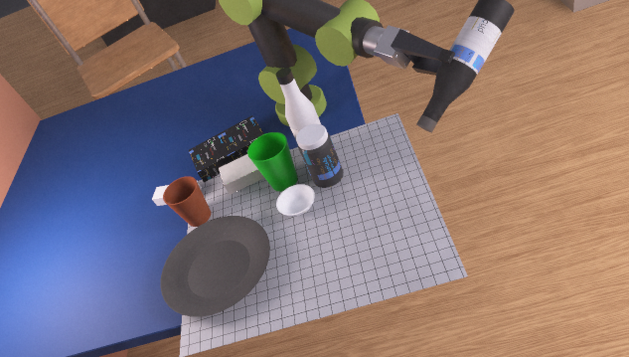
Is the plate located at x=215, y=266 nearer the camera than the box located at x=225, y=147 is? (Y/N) Y
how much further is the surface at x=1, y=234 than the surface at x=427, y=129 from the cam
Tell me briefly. By about 424 mm.
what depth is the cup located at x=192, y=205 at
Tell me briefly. Roughly 1010 mm.
